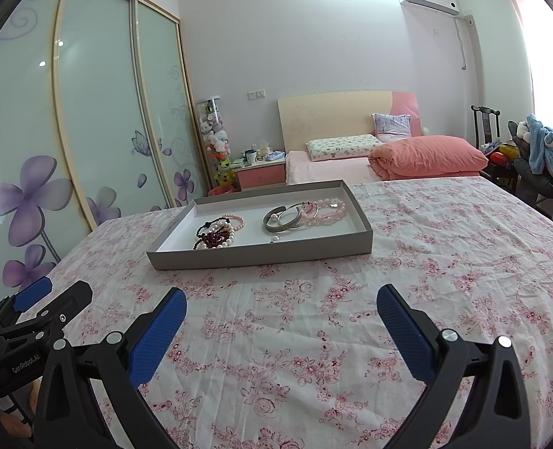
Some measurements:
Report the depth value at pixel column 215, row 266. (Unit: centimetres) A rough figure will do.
31 centimetres

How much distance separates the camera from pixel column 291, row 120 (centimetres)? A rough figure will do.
206 centimetres

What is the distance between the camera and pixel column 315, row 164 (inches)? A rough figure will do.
69 inches

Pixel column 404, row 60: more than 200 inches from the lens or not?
no

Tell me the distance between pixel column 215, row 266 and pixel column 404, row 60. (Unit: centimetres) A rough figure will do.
268 centimetres

